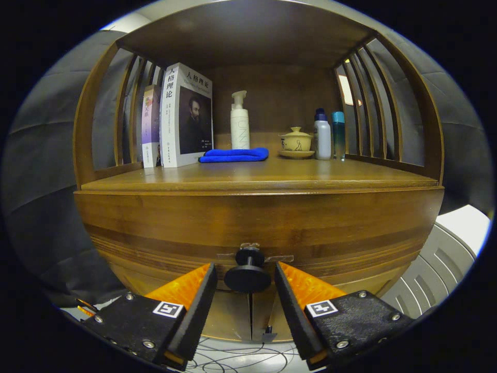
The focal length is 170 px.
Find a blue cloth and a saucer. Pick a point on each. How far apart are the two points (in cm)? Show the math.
Blue cloth: pixel (217, 154), depth: about 34.1 cm
Saucer: pixel (300, 154), depth: about 34.5 cm
Offset across the image: about 17.7 cm
Depth offset = 34.5 - 34.1 = 0.4 cm
Distance = sqrt(offset across the image^2 + depth offset^2) = sqrt(17.7^2 + 0.4^2) = 17.7 cm
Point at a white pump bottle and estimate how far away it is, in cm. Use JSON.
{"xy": [238, 113], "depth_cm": 35.4}
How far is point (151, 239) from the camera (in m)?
0.157
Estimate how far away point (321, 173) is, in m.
0.166
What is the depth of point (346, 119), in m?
0.387
